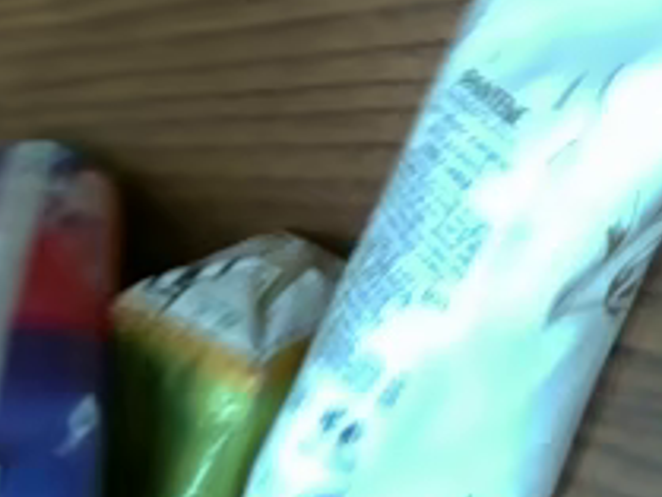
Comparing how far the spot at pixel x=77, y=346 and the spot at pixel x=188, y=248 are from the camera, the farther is the spot at pixel x=188, y=248.
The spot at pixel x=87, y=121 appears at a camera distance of 286 mm.
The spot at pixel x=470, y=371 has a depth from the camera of 177 mm.
